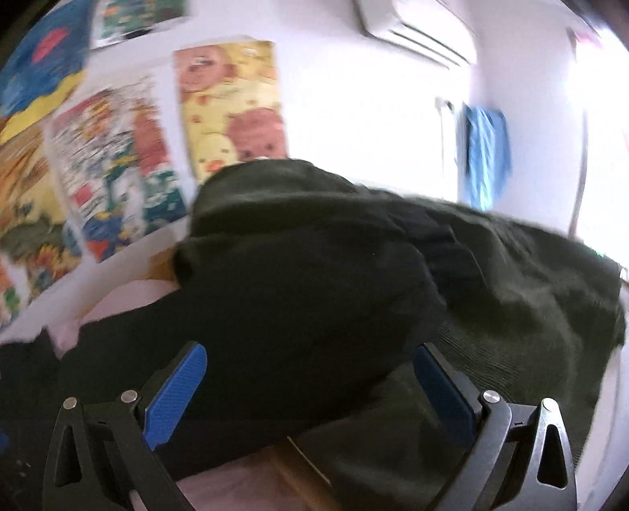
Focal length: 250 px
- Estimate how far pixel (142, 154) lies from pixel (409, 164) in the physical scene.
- ~99.7 centimetres
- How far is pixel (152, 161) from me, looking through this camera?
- ~43.3 centimetres
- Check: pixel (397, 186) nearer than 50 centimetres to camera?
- Nope
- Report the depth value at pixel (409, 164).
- ~99.1 centimetres
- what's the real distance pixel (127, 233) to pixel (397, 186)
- ~98.0 centimetres
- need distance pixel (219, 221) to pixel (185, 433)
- ~24.2 centimetres
